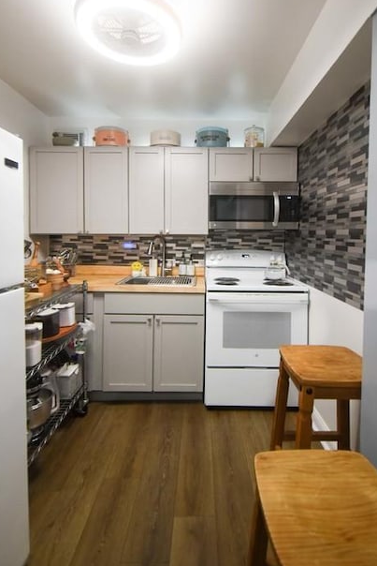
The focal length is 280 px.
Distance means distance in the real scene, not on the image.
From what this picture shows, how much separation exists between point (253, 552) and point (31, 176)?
2842mm

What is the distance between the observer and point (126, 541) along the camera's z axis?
4.41 feet

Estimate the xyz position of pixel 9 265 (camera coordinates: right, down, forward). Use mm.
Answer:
(-577, -74, 953)

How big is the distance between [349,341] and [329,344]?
0.87 ft

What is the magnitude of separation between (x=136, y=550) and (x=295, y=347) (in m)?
1.04

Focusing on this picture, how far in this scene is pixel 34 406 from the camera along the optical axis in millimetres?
1603

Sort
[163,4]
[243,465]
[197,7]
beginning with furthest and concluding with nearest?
[243,465]
[197,7]
[163,4]

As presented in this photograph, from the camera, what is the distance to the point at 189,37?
4.69 ft

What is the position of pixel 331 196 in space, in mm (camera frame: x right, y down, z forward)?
(947, -590, 1734)

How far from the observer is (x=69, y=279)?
2452 mm

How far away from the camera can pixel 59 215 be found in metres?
2.56

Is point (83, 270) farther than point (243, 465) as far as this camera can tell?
Yes

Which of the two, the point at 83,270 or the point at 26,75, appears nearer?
the point at 26,75

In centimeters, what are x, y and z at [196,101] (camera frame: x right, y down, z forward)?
(8, -158, 221)

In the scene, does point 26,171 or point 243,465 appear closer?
point 243,465

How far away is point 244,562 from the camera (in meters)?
1.26

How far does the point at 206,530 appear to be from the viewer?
1.37 m

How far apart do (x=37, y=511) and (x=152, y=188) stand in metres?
2.15

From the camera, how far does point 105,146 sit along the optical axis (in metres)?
2.41

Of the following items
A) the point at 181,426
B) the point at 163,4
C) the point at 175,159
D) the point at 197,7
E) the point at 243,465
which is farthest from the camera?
the point at 175,159

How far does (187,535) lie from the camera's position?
135 cm

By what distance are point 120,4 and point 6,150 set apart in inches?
31.6

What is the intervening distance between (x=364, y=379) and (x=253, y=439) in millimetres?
1059
